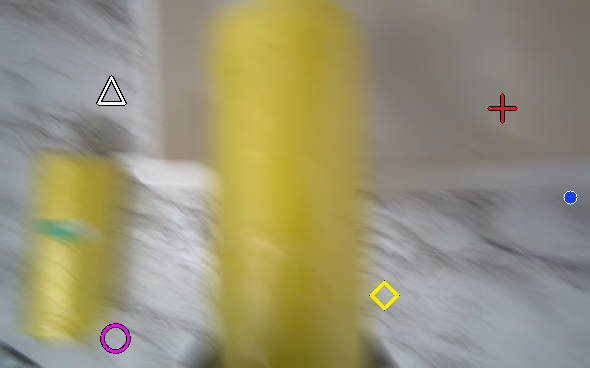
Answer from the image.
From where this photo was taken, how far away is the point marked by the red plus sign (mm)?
In this image, the depth of the point marked by the red plus sign is roughly 216 mm.
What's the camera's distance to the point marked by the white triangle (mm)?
From where the picture was taken, the point marked by the white triangle is about 219 mm away.
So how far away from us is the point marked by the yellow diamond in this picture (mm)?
Looking through the camera, the point marked by the yellow diamond is about 226 mm away.
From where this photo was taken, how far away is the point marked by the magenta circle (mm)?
From the viewpoint of this photo, the point marked by the magenta circle is 233 mm away.
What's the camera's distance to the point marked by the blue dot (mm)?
The distance from the camera to the point marked by the blue dot is 219 mm.
